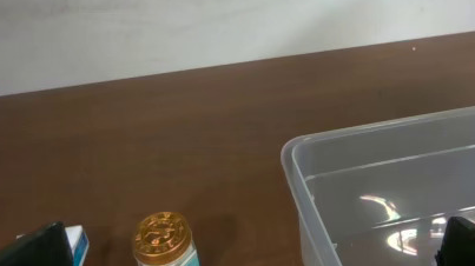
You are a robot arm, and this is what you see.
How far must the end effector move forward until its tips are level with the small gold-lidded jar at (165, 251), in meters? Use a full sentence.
The forward distance from the fingertips along the approach axis to the small gold-lidded jar at (165, 251) is 0.112m.
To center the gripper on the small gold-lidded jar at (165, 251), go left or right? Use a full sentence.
Horizontally, the small gold-lidded jar at (165, 251) is offset from the gripper to the left.
